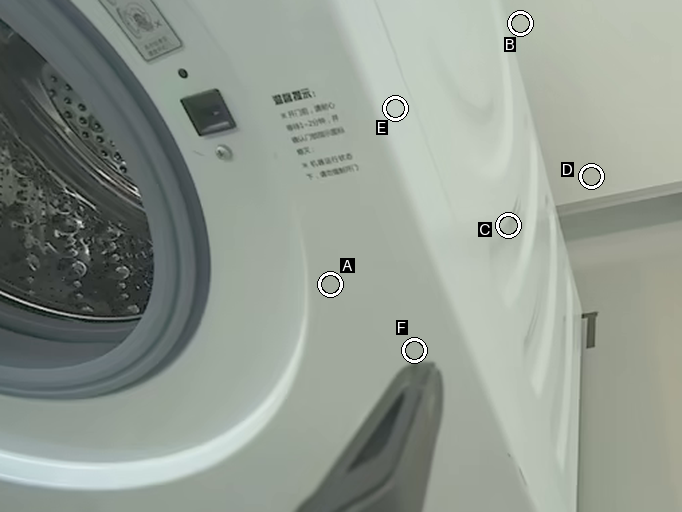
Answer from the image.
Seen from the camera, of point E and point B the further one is point B.
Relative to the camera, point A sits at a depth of 394 mm.
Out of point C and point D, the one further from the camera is point D.
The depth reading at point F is 402 mm.
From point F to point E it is 141 mm.
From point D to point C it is 493 mm.
